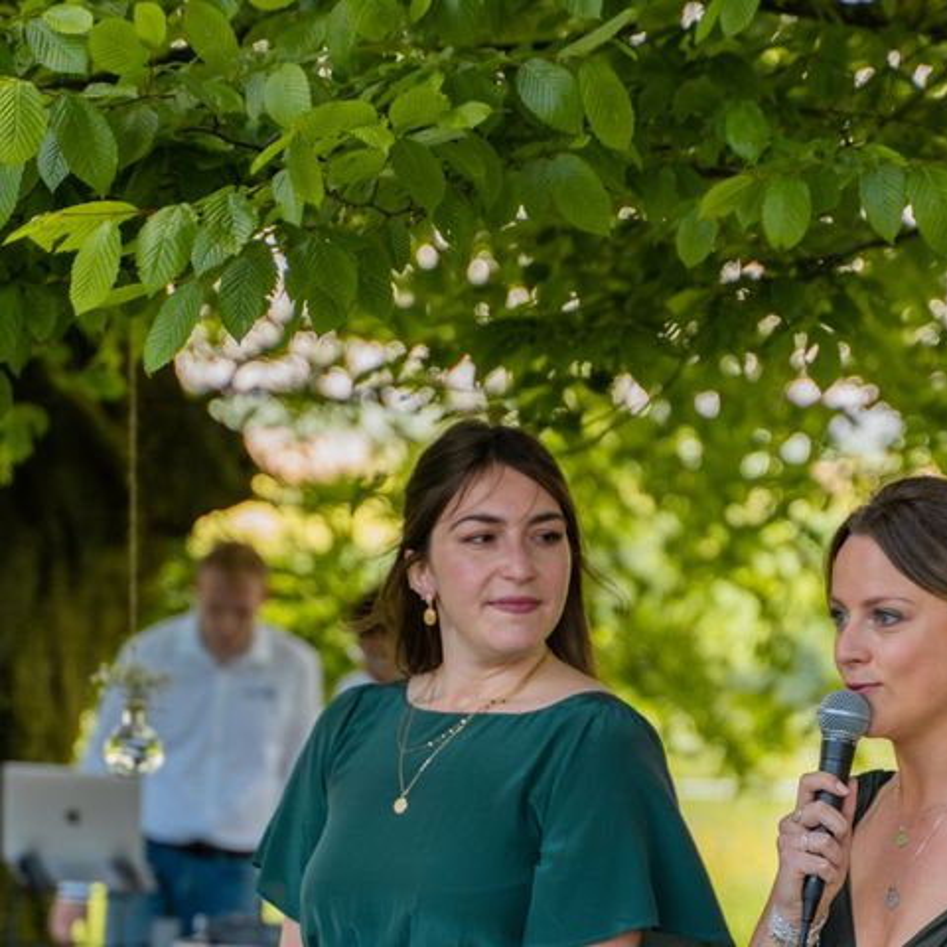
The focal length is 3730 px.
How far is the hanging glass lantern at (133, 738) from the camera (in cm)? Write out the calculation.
Endpoints: (132, 701), (132, 775)
Physical size ≈ 15.6 cm
Size in pixels = 775 - 701 = 74 px
Depth = focal length * physical size / size in pixels = 3730 * 15.6 / 74 = 786.3 cm
